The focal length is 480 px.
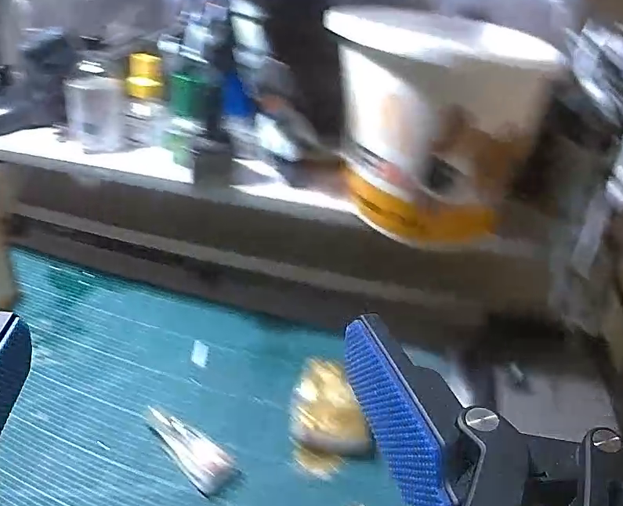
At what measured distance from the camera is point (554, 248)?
0.346 m

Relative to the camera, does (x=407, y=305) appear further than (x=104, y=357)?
Yes

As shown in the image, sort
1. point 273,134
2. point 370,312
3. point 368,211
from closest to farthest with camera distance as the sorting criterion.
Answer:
1. point 368,211
2. point 273,134
3. point 370,312

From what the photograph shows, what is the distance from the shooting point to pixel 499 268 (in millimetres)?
487

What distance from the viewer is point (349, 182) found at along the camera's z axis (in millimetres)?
384

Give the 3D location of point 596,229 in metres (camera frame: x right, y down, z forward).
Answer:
(0.191, -0.008, 0.279)

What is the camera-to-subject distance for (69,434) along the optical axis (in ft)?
1.087

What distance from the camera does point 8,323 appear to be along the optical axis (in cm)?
9.6

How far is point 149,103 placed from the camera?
0.427 m

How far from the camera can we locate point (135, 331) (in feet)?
1.437

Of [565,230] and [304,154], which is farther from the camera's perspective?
[304,154]

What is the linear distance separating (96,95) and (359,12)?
243mm

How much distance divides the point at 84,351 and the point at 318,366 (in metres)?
0.212

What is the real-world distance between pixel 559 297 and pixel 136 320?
38.6 centimetres

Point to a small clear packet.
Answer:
(197, 453)

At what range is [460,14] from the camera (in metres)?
0.404

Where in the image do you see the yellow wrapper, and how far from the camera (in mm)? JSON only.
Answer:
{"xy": [326, 418], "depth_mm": 359}

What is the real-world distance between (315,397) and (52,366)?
0.233m

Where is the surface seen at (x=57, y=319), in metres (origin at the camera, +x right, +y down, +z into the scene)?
(-0.247, 0.072, 0.430)
